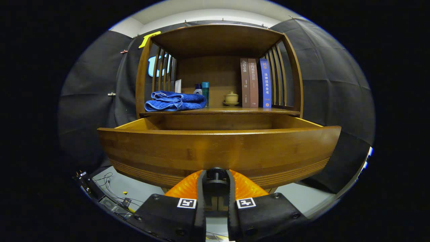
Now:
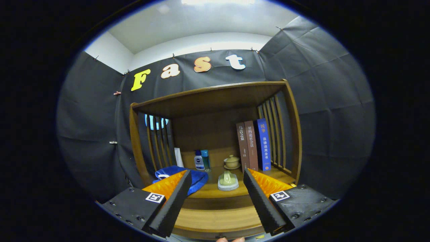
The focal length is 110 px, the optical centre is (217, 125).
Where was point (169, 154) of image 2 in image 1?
[169, 88]
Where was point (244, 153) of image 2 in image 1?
[245, 84]
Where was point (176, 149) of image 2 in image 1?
[177, 81]
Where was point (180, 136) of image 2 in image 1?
[183, 74]
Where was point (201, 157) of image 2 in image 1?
[200, 90]
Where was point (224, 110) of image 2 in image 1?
[229, 55]
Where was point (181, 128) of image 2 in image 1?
[185, 68]
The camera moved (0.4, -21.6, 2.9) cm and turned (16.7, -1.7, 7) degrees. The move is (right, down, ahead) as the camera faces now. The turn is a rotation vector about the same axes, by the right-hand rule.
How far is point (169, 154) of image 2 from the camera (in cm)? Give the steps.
Same point in image 1: (169, 88)
Lens distortion: too large to triangulate
Depth by eye ≈ 52.7 cm
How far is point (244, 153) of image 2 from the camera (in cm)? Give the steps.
Same point in image 1: (245, 84)
Lens distortion: too large to triangulate
Depth by eye ≈ 44.7 cm
